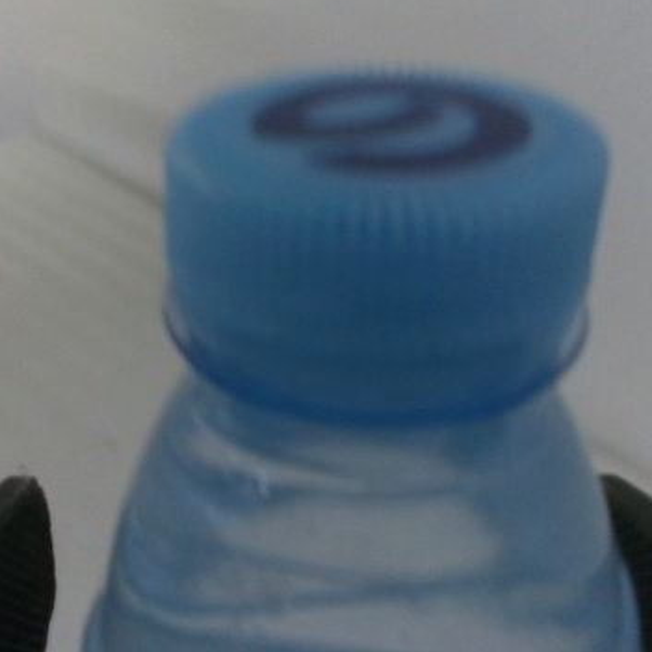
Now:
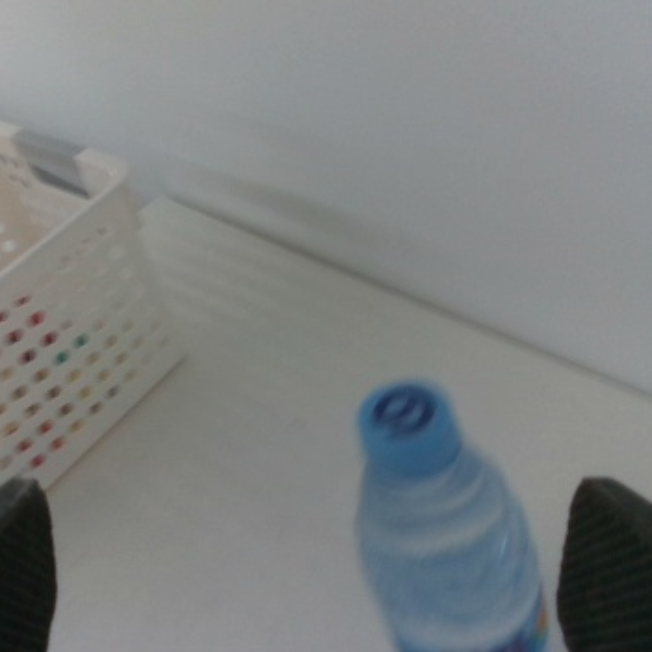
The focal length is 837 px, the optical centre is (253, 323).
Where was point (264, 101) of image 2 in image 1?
out of view
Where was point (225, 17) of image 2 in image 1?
out of view
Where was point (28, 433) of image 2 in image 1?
out of view
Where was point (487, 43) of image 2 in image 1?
out of view
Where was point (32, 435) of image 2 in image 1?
out of view
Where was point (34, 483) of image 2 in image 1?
on the gripper
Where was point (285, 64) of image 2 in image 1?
out of view
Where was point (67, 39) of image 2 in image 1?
out of view
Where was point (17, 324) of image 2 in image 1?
out of view
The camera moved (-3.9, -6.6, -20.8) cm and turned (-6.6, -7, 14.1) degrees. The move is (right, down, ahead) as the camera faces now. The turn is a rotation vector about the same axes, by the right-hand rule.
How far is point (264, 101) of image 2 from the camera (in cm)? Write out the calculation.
Match in image 1: out of view, so can't triangulate
Depth ≈ 50.8 cm
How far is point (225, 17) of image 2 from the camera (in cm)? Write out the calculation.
Match in image 1: out of view, so can't triangulate
Depth ≈ 48.1 cm
